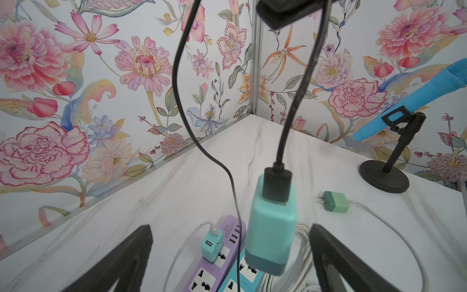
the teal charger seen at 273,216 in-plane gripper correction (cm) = 2.3 right / 1.2 up
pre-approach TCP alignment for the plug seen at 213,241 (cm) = 3.2 left / 18.6 down
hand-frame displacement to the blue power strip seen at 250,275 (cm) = 3.3 right / 22.8 down / 9.1 forward
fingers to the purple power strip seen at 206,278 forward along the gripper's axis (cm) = 8.9
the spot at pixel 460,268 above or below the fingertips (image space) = below
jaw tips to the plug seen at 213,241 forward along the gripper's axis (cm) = 11.9
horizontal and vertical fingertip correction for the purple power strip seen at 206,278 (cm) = 4.2 left / 23.3 down
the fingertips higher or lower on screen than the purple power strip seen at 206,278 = higher
